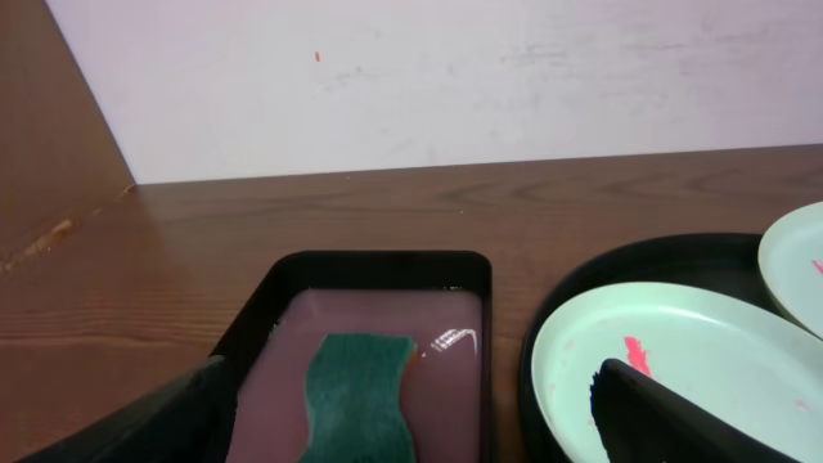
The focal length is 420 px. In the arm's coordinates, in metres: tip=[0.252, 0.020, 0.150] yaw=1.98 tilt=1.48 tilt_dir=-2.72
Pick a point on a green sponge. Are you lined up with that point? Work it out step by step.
Green sponge: at (361, 435)
Going straight down, the gripper lands: below the picture
Offset right in the picture ≈ -0.042 m
Offset up in the picture ≈ 0.076 m
Picture right, in the arm's axes = (cos(yaw), sin(yaw)) = (cos(1.98), sin(1.98)) = (-0.398, 0.917)
Picture up, in the arm's axes = (-sin(yaw), cos(yaw)) = (-0.917, -0.398)
Move = offset right × picture right + offset up × picture up = -0.042 × (-0.398, 0.917) + 0.076 × (-0.917, -0.398) = (-0.053, -0.069) m
Goal = tip + move = (0.252, 0.020) + (-0.053, -0.069) = (0.199, -0.049) m
Length of the move = √((-0.053)² + (-0.069)²) = 0.087 m
Lined up (within 0.02 m)? 0.087 ≥ 0.02, so no
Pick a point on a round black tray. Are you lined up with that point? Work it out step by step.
Round black tray: at (707, 261)
Going straight down, the gripper lands: below the picture
Offset right in the picture ≈ 0.240 m
Offset up in the picture ≈ 0.230 m
Picture right, in the arm's axes = (cos(yaw), sin(yaw)) = (cos(1.98), sin(1.98)) = (-0.398, 0.917)
Picture up, in the arm's axes = (-sin(yaw), cos(yaw)) = (-0.917, -0.398)
Move = offset right × picture right + offset up × picture up = 0.240 × (-0.398, 0.917) + 0.230 × (-0.917, -0.398) = (-0.306, 0.129) m
Goal = tip + move = (0.252, 0.020) + (-0.306, 0.129) = (-0.054, 0.149) m
Length of the move = √((-0.306)² + 0.129²) = 0.332 m
Lined up (within 0.02 m)? 0.332 ≥ 0.02, so no
